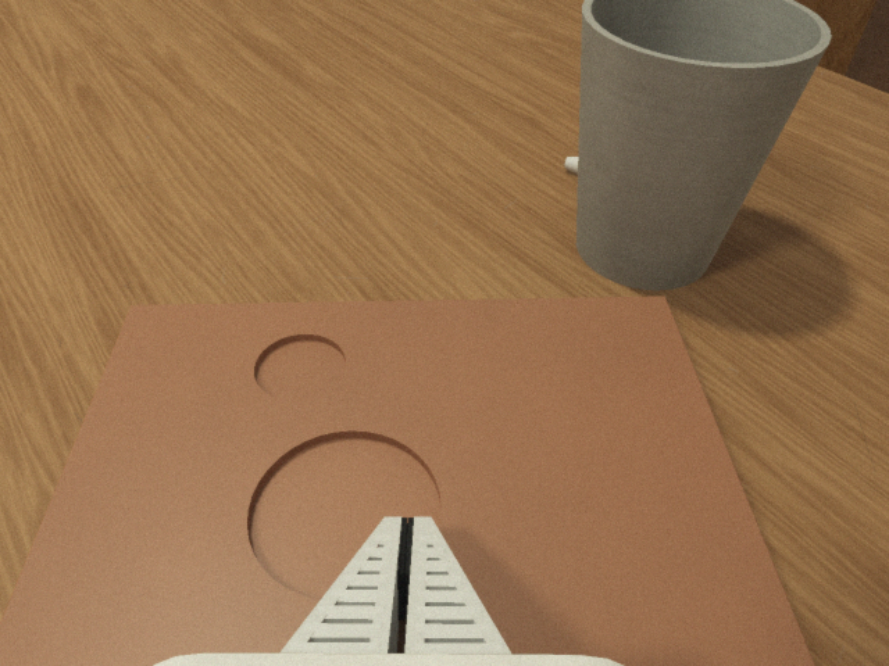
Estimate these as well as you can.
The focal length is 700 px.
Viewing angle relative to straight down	46°
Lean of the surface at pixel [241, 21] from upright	90°
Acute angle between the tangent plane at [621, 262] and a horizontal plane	83°
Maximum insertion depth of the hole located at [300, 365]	3 mm
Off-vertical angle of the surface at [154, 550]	90°
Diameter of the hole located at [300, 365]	31 mm
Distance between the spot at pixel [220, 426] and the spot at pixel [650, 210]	165 mm
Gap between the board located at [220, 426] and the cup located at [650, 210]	15 mm
